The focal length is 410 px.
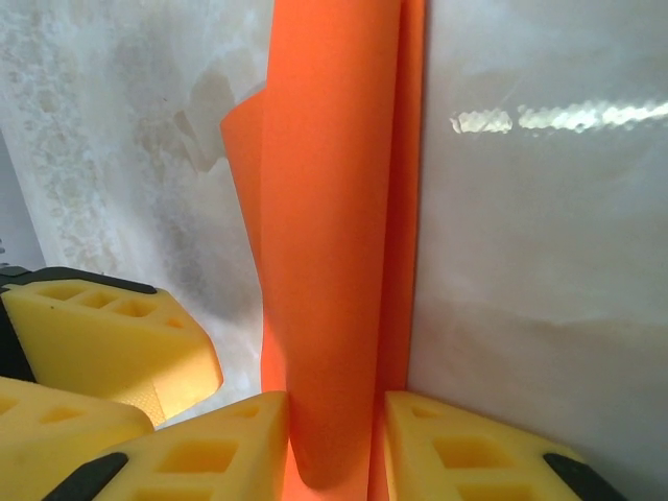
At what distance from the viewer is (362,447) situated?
90mm

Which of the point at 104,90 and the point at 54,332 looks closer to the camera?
the point at 54,332

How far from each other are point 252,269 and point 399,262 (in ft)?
0.204

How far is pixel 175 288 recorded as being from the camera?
0.598 ft

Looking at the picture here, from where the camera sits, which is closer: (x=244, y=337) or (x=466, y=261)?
(x=466, y=261)

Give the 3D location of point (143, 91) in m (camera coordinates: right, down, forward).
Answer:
(-0.070, -0.060, 0.148)

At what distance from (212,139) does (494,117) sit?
0.286 feet

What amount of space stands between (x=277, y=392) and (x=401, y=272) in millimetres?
37

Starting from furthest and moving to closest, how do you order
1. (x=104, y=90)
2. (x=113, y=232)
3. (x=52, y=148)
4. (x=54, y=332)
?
(x=52, y=148) > (x=113, y=232) > (x=104, y=90) > (x=54, y=332)

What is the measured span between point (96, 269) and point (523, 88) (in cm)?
31.0

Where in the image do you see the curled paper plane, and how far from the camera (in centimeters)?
(334,261), 7.5 centimeters

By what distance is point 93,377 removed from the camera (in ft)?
0.337

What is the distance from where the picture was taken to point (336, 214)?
72 millimetres

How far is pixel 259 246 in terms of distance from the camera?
11.5 centimetres

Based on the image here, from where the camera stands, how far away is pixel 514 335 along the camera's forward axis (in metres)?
0.068

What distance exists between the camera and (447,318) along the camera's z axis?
7.8 centimetres

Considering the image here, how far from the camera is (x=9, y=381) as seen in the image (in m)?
0.084

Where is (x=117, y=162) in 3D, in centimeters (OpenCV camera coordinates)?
(-10.3, -4.4, 19.3)
